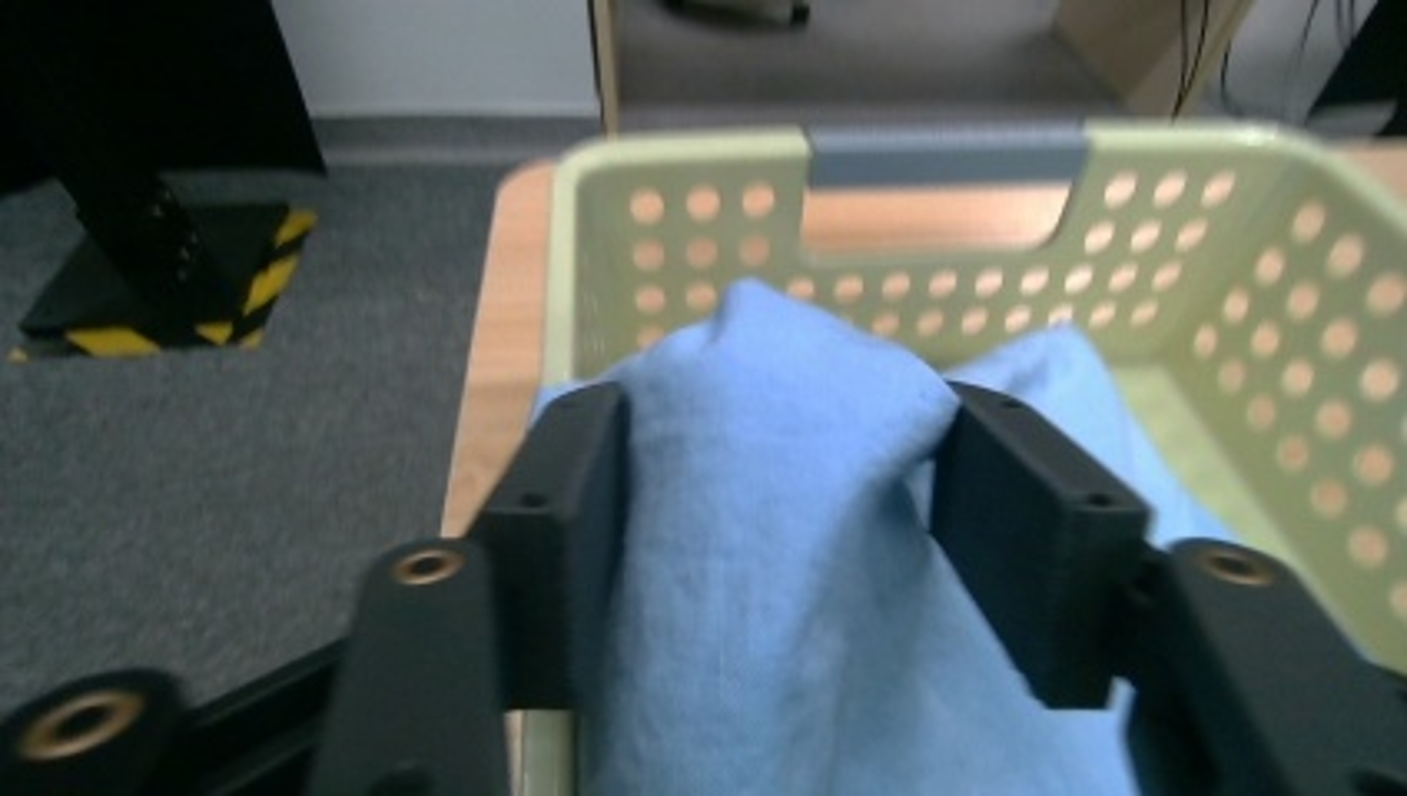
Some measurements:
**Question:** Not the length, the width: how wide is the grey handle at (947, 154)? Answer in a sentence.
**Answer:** The span of the grey handle at (947, 154) from edge to edge is 0.015 meters.

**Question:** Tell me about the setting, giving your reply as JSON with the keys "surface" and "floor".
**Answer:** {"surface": "light wooden tabletop", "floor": "dark grey carpet"}

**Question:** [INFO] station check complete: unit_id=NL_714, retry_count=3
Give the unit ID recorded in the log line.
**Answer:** The unit ID is NL_714.

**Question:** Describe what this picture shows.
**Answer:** A black two-fingered gripper holds a piece of blue fabric at a light green plastic basket with round holes, which sits on a wooden surface above a grey floor.

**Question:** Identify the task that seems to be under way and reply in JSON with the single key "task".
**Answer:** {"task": "picking up a blue cloth from a basket or placing it in one"}

